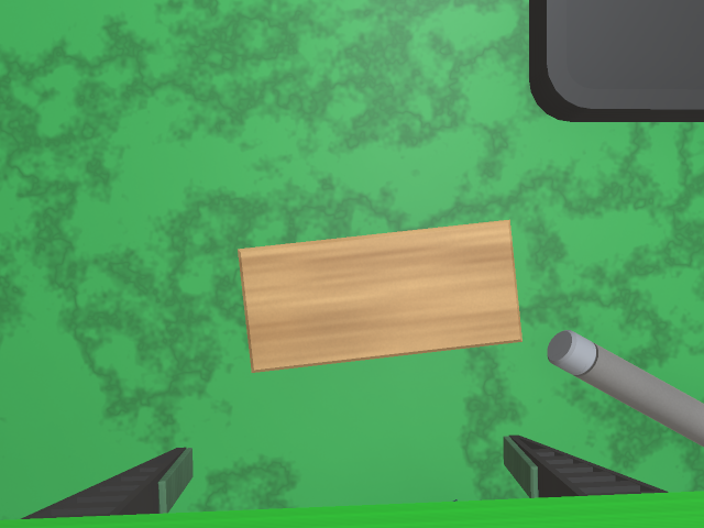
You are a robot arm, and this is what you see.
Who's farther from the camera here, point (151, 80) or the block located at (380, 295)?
point (151, 80)
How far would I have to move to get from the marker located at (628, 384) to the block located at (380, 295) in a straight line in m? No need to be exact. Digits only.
0.10
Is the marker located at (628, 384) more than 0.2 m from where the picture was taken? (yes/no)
No.
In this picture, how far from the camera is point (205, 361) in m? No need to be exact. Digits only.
0.14
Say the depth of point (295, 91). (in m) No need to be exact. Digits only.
0.14
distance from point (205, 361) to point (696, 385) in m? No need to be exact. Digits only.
0.19
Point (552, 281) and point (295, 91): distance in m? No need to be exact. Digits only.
0.12
